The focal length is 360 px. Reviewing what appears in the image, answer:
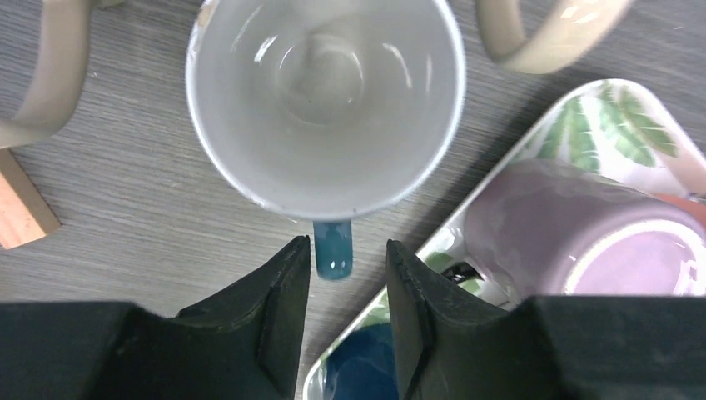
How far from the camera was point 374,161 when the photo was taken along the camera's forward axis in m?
0.124

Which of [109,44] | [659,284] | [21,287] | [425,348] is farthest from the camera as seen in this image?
[21,287]

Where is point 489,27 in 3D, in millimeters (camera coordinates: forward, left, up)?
(127, -49, 62)

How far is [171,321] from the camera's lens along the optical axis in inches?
1.66

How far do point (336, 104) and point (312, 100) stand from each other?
0.045ft

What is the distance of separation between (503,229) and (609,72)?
0.123 metres

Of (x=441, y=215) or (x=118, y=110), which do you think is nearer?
(x=118, y=110)

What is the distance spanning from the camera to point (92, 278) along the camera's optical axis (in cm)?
22.4

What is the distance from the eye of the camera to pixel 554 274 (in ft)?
0.509

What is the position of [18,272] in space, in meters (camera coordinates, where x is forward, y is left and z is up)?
(0.217, 0.204, -0.043)

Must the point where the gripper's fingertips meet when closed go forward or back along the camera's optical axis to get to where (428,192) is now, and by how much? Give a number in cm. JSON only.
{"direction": "forward", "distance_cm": 8.1}

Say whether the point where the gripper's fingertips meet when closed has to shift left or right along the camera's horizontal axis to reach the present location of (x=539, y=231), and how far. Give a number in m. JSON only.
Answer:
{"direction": "right", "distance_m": 0.090}

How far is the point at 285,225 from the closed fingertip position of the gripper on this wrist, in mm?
87

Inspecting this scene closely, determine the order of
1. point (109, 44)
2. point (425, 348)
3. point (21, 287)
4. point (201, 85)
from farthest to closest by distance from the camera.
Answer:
point (21, 287)
point (109, 44)
point (201, 85)
point (425, 348)

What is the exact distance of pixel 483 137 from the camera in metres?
0.222

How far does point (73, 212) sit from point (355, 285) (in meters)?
0.178

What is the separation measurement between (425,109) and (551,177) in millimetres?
115

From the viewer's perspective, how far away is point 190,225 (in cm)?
22.0

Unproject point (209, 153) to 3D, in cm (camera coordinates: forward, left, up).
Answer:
(10.5, 4.2, 1.4)

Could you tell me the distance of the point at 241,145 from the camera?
0.110 metres

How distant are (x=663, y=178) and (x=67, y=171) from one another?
14.75 inches

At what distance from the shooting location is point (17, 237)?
0.642ft

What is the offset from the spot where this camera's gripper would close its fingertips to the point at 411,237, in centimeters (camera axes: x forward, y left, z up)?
(9.0, -4.2, -0.6)

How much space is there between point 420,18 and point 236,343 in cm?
10.6

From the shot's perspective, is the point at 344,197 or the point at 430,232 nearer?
the point at 344,197

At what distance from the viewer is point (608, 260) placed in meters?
0.153
